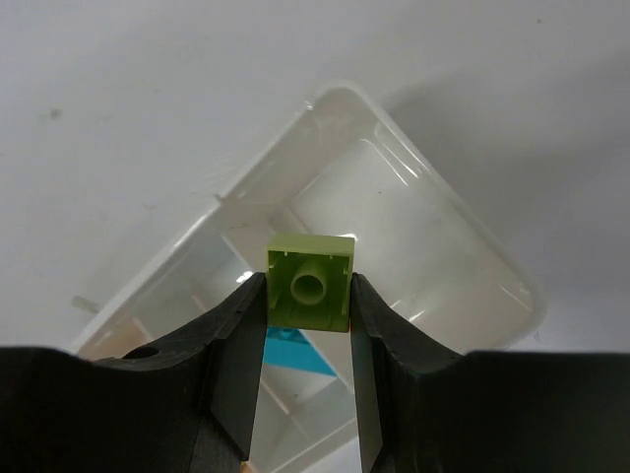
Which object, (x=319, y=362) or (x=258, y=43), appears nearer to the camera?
(x=319, y=362)

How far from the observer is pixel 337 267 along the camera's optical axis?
14.0 cm

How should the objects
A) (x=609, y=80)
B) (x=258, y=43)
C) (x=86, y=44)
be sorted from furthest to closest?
(x=86, y=44)
(x=258, y=43)
(x=609, y=80)

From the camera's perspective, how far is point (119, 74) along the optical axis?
0.32 metres

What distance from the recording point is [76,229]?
1.134 feet

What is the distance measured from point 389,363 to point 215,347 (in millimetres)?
36

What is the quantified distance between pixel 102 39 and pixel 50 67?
6.0 centimetres

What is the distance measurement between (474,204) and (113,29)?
12.44 inches

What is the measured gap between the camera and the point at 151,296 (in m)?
0.33

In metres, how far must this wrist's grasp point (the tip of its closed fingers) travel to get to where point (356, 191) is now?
0.14

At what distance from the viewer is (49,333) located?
0.37m

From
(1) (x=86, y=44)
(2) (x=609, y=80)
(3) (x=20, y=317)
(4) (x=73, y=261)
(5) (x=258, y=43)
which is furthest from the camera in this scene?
(3) (x=20, y=317)

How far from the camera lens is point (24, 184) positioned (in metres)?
0.36

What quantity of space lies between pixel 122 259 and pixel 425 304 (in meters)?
0.26

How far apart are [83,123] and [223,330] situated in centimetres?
32.7

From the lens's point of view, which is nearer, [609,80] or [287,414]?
[609,80]

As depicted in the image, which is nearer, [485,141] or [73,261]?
[485,141]

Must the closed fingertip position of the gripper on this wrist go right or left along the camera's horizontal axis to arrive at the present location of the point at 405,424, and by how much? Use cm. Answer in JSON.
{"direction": "right", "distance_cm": 1.8}

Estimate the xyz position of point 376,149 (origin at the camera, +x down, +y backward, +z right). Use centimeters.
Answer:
(-5.8, -26.8, 3.7)

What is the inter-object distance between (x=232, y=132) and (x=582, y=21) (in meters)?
0.24

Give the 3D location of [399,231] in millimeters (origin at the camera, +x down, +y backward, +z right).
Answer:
(-2, -269, 52)

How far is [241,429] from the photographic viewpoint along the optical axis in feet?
0.33

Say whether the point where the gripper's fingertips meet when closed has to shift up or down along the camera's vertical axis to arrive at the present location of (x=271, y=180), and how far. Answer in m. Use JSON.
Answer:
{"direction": "up", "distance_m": 0.059}

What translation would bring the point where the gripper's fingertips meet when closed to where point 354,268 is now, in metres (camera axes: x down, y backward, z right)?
(0.006, -0.131, 0.028)

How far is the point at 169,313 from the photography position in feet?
1.06

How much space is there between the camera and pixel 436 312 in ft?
0.88

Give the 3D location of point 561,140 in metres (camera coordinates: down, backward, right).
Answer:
(-0.058, -0.238, 0.148)
